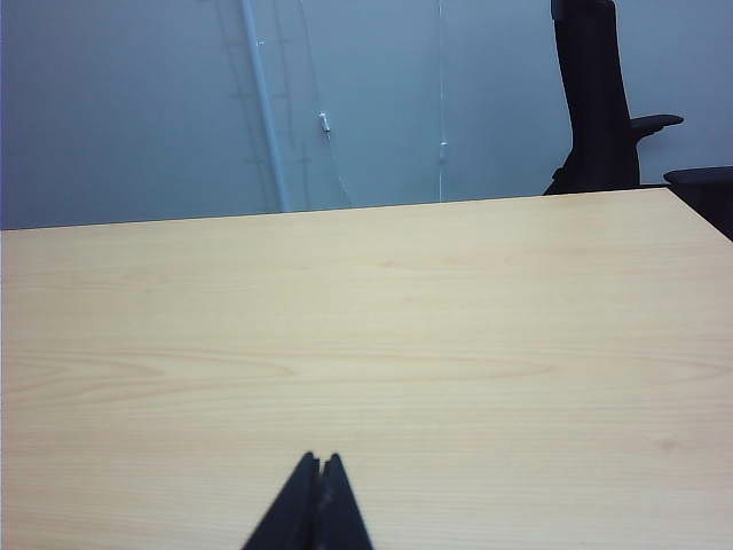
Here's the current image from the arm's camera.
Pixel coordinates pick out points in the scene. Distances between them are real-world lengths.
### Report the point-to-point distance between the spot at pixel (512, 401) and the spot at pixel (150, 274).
453 mm

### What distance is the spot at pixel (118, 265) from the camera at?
657 mm

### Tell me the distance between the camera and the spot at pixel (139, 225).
795 mm

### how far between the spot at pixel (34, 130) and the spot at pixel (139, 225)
1695 mm

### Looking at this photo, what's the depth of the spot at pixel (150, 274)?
621 mm

